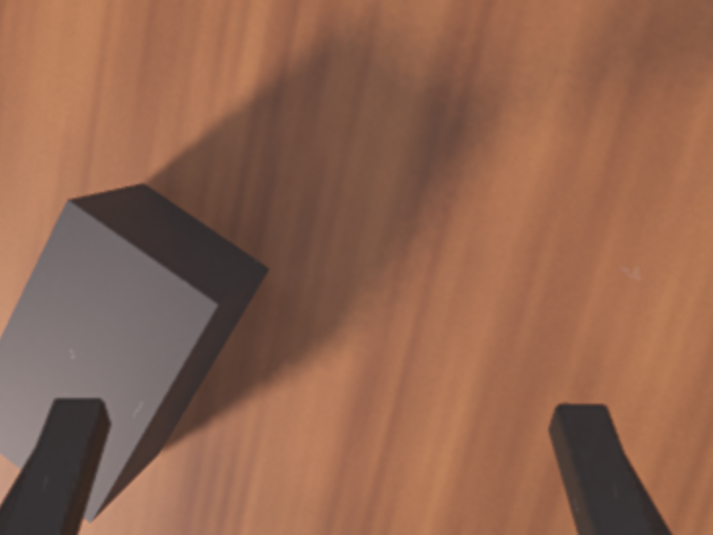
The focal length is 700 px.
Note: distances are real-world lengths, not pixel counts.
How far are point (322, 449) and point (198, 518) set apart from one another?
0.036m

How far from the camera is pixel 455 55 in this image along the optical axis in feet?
0.421

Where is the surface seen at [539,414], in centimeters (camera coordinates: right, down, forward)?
(3.5, 2.8, 14.1)

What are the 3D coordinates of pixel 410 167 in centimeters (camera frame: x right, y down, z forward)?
(1.0, -1.9, 13.5)

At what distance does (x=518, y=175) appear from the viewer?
0.131m

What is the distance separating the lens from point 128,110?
0.474 feet

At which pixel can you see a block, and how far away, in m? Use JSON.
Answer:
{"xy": [114, 330], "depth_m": 0.125}

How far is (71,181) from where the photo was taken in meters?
0.151

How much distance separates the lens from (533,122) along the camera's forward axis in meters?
0.128

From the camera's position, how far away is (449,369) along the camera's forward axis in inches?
5.60

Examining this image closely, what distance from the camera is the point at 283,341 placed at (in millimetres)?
149

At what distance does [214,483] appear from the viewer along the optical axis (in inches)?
6.30
